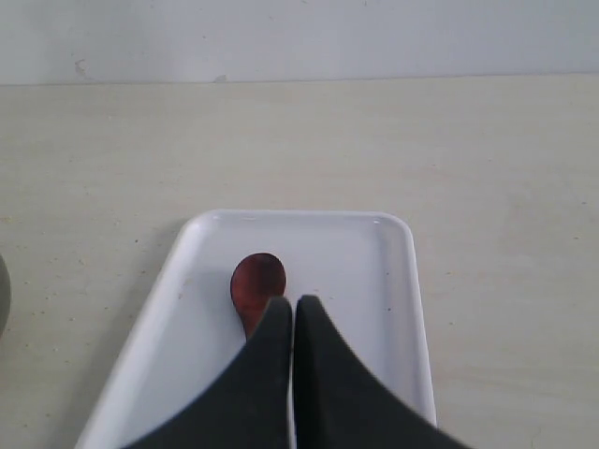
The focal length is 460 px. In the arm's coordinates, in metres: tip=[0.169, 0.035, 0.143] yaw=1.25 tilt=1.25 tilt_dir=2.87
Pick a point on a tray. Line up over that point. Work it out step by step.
Tray: at (398, 282)
Where the gripper would land: below the image
Gap right in the image ≈ 0.059 m
Gap up in the image ≈ 0.164 m
Image right, in the arm's axes = (cos(yaw), sin(yaw)) = (cos(1.25), sin(1.25)) = (0.315, 0.949)
Image up, in the arm's axes = (-sin(yaw), cos(yaw)) = (-0.949, 0.315)
Move = gap right × image right + gap up × image up = 0.059 × (0.315, 0.949) + 0.164 × (-0.949, 0.315) = (-0.137, 0.108) m
Goal = tip + move = (0.169, 0.035) + (-0.137, 0.108) = (0.032, 0.143) m
Length of the move = √((-0.137)² + 0.108²) = 0.174 m
Already lined up (within 0.02 m)? 0.174 ≥ 0.02, so no
